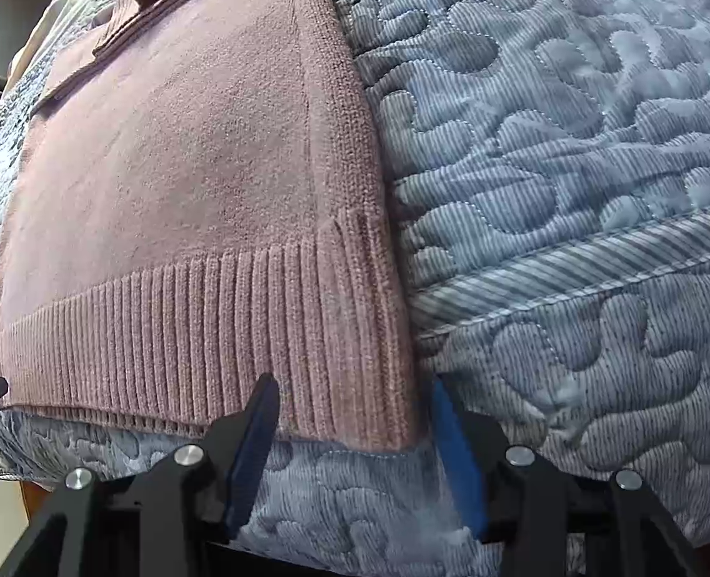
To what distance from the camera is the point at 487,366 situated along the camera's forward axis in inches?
4.38

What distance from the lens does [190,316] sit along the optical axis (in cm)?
15.9

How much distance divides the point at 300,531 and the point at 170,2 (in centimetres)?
42.9

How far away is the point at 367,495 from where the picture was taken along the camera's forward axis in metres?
0.129

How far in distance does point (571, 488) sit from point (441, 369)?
58mm

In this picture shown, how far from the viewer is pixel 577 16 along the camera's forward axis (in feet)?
0.349

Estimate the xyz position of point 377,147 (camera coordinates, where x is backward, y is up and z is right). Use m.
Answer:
(-0.133, 0.051, 0.008)

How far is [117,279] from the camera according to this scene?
0.605ft

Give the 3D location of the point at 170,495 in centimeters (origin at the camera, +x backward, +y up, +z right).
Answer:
(-6.2, -4.1, -3.7)

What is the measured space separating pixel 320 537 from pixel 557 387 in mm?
112

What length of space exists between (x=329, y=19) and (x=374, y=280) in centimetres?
12.2

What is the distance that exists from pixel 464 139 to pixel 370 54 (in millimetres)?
63

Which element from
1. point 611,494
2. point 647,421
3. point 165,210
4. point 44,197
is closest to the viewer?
point 611,494

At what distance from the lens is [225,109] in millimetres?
170

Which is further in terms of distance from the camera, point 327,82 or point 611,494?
point 327,82

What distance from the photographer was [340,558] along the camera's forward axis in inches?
5.34

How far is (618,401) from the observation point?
0.302ft

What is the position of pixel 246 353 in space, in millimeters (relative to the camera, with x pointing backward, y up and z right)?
(-145, -25, -42)

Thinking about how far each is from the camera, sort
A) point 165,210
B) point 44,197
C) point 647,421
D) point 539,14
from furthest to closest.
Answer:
point 44,197
point 165,210
point 539,14
point 647,421

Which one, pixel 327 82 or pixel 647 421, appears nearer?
pixel 647 421

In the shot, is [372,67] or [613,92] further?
[372,67]

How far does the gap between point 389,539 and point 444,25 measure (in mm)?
207

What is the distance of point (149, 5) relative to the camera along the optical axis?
0.267 m
